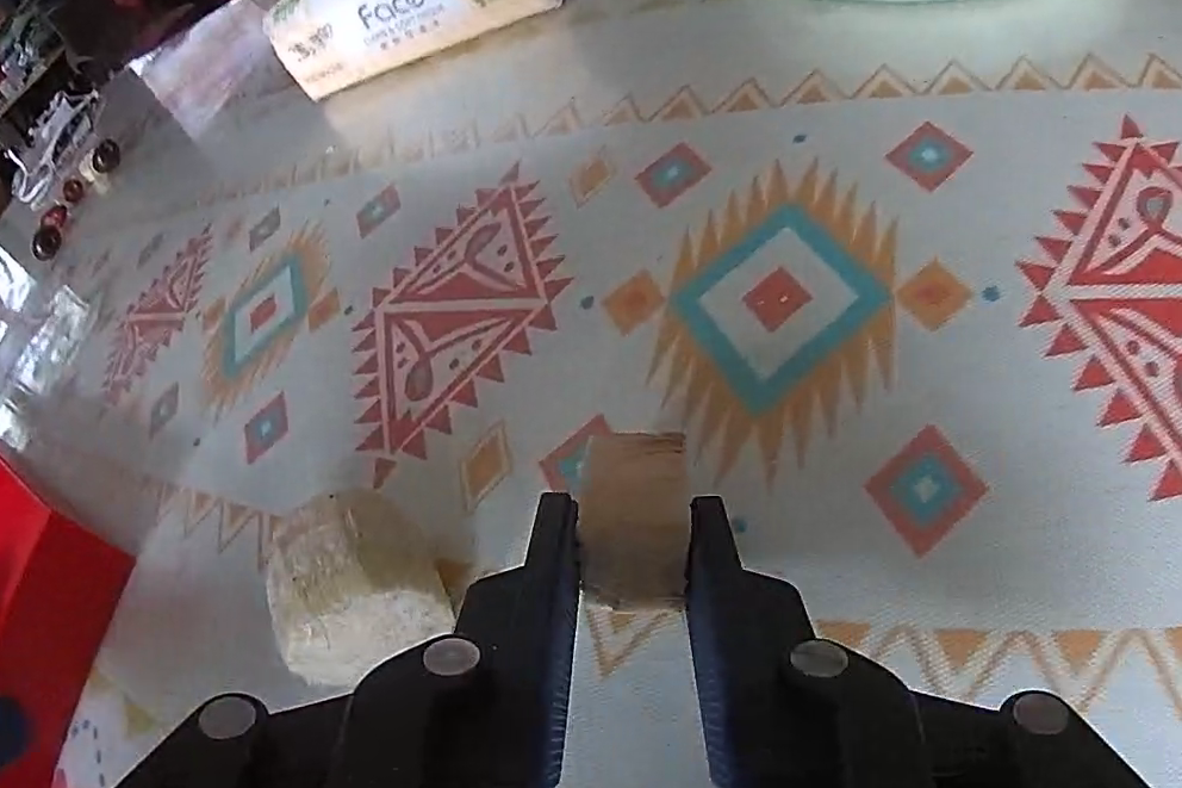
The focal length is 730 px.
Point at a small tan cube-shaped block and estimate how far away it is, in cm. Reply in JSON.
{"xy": [633, 512], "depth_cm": 11.2}
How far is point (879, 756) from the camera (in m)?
0.060
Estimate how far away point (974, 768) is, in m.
0.063
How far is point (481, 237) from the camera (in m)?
0.219
